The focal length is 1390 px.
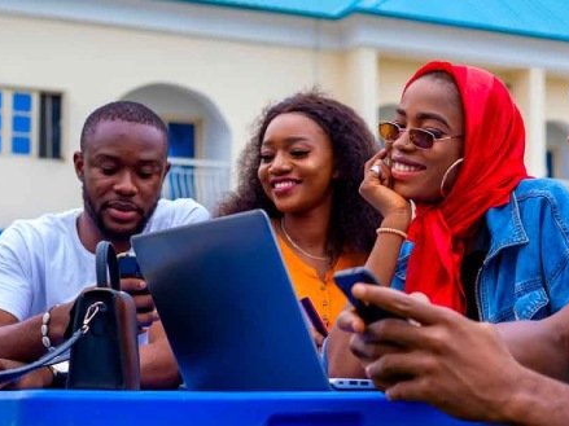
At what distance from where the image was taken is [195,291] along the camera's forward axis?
2299 mm

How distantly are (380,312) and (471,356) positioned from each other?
14 centimetres

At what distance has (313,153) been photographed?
167 inches

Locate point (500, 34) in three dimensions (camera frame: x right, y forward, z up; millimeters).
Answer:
(3476, 22169, 2875)

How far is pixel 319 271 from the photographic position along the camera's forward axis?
4.19m

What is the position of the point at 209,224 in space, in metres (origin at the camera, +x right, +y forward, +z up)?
(-0.12, 2.18, -0.02)

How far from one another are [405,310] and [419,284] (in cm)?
128

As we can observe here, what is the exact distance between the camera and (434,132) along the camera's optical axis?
10.8 ft

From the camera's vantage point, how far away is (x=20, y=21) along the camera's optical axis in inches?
773

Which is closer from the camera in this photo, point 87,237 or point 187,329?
point 187,329

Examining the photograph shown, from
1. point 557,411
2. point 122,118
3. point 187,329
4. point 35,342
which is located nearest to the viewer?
point 557,411

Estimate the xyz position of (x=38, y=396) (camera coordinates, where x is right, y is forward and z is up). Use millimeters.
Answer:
(-341, 1940, -255)

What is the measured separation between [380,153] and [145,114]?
0.84m

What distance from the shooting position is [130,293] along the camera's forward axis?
8.22 feet

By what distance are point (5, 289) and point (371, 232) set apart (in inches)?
43.8

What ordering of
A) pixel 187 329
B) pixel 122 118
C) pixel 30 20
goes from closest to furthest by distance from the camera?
pixel 187 329
pixel 122 118
pixel 30 20

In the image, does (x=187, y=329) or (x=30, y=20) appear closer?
(x=187, y=329)

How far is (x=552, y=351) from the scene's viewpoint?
2.39 m

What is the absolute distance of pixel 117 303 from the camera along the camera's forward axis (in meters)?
2.28

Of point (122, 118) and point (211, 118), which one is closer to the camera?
point (122, 118)

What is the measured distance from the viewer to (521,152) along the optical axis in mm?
3305

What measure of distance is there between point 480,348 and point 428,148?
1.41 metres

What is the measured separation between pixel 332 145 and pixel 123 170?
30.2 inches
